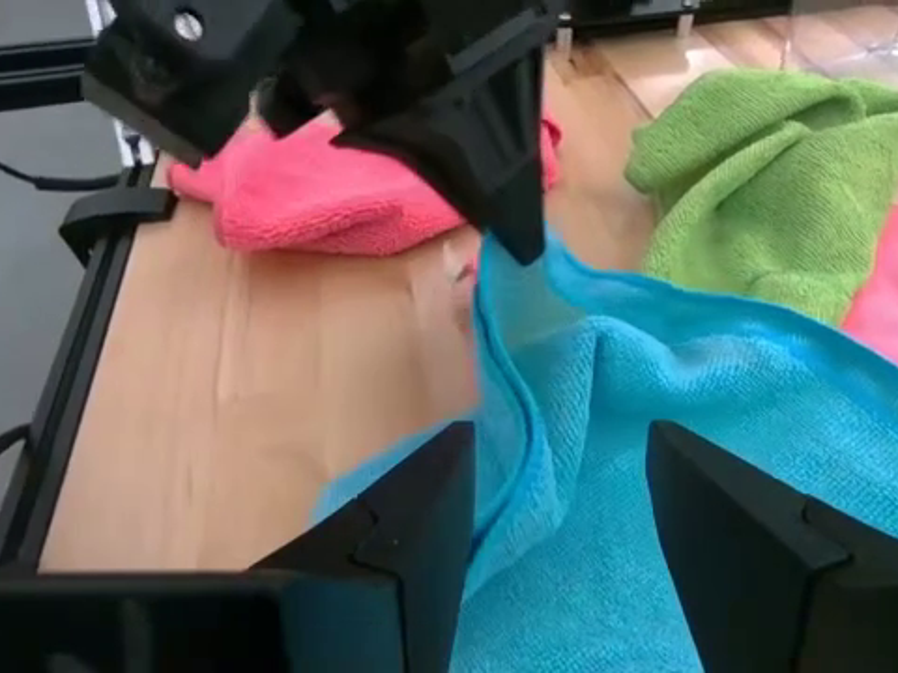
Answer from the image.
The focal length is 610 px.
If you want to line up with the blue cloth at (616, 352), is it a left or a right move?

right

If you want to line up with the pink towel at (307, 195), is it a left or a right move?

left

How far does the hand have to reach forward to get level with the pink towel at (307, 195)?

229 millimeters

how far forward along the gripper's axis is the blue cloth at (616, 352) relative to the finger tips

98 millimeters

